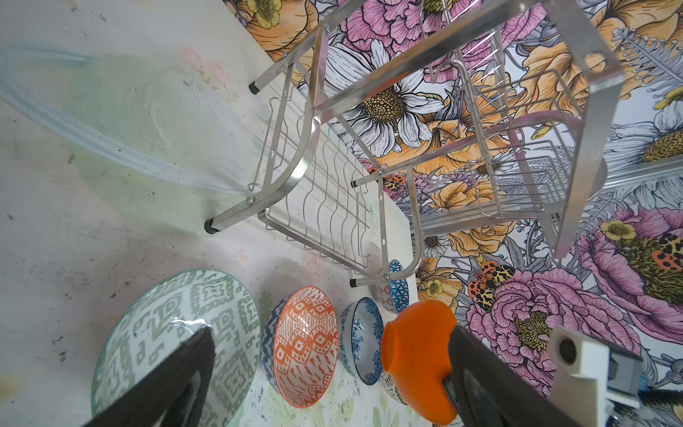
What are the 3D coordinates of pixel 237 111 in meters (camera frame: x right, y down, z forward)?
(-0.140, -0.128, 0.350)

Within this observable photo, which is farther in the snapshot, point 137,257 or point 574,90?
point 574,90

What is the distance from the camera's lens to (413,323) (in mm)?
254

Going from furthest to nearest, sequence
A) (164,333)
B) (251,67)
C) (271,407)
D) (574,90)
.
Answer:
(574,90) → (251,67) → (271,407) → (164,333)

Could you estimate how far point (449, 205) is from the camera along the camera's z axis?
89.5cm

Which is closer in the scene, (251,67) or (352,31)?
(251,67)

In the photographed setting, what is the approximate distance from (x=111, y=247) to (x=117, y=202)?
0.122 feet

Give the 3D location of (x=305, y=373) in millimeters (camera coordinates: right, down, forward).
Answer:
(-34, 199, 304)

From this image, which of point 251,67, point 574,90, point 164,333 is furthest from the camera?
point 574,90

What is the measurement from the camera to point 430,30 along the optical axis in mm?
421

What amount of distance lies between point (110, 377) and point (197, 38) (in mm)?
359

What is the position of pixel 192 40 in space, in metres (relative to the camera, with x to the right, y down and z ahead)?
(-0.184, -0.203, 0.315)

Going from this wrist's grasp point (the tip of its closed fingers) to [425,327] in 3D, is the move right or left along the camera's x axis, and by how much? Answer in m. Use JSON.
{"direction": "right", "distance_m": 0.096}

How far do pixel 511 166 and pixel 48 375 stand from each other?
0.920m

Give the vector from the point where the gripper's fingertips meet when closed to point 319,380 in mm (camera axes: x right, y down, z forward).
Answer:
(-16, 149, 200)

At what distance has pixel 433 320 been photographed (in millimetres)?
249

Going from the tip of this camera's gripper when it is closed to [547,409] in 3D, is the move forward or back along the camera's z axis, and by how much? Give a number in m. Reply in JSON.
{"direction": "back", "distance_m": 0.036}

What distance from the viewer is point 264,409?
0.276 metres

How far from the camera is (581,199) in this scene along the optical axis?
0.191 meters

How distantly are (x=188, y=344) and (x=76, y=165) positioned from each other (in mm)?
209

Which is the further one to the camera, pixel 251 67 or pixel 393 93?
pixel 393 93

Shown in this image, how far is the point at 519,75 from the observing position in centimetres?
48.2

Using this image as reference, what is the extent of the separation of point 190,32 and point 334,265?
400mm

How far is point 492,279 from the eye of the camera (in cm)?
79.0

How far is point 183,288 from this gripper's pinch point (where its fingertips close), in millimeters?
176

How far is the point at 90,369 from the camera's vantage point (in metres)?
0.171

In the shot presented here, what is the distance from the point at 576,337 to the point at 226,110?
17.35 inches
